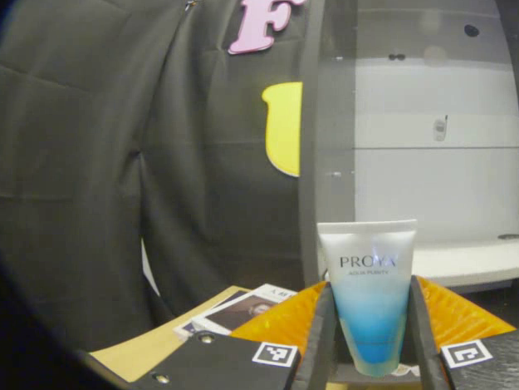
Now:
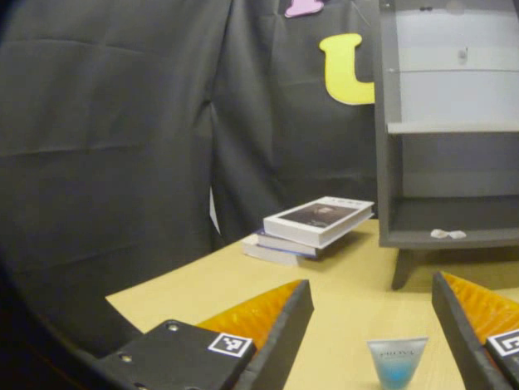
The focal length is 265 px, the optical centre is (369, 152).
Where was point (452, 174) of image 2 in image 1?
hidden
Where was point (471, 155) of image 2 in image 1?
hidden
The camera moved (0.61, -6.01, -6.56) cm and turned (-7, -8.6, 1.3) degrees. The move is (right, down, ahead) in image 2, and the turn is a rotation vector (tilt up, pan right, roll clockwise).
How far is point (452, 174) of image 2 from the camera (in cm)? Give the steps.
In image 1: hidden, so can't triangulate
Depth ≈ 68.8 cm
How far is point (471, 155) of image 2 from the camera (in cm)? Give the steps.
In image 1: hidden, so can't triangulate
Depth ≈ 67.6 cm
